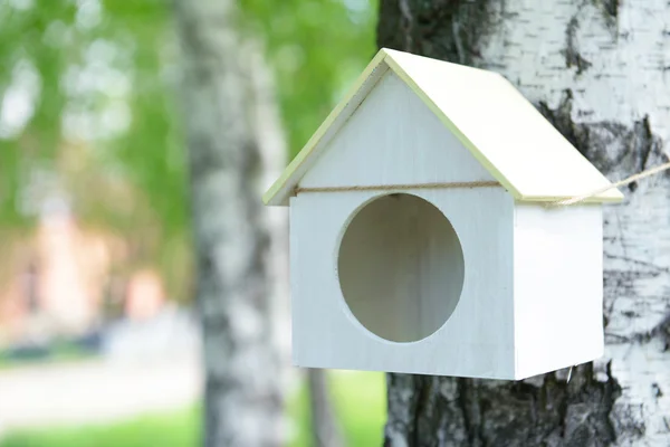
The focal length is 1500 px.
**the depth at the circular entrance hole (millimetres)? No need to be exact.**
about 1086 mm

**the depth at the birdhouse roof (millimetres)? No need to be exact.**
about 907 mm

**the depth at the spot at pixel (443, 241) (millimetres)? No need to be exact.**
about 1084 mm

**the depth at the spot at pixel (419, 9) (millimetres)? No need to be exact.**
about 1066 mm

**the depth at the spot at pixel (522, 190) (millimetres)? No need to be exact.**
about 871 mm

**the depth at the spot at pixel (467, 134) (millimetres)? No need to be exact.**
about 893 mm

